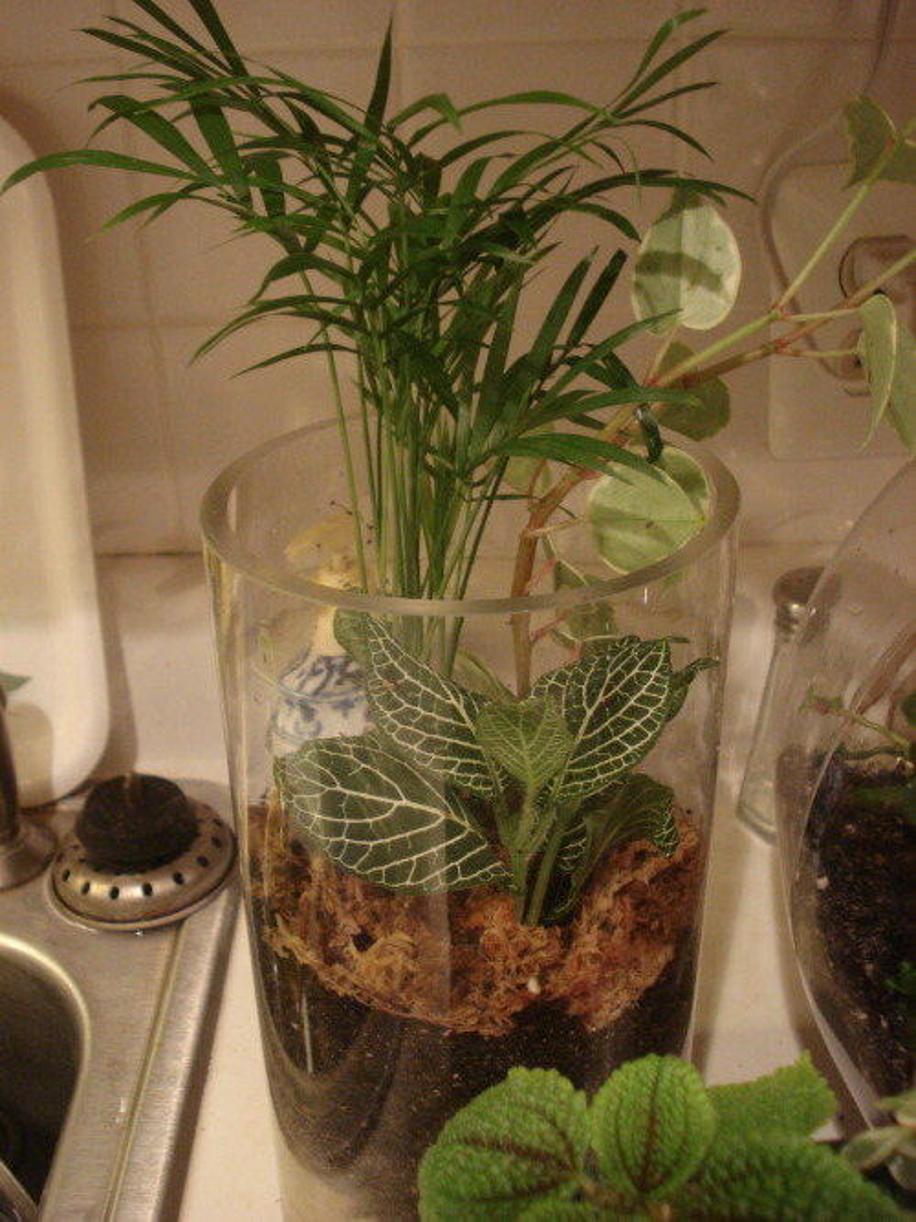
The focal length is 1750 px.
bigger in real life the small glass container at (768, 711) or the glass rim at (453, 607)	The glass rim
more distant of the black drain stopper at (136, 823) / the glass rim at (453, 607)	The black drain stopper
the small glass container at (768, 711) depth value	75.6 cm
the drain strainer at (141, 856) grasp width	7.6 cm
the black drain stopper at (136, 823) real width	4.9 cm
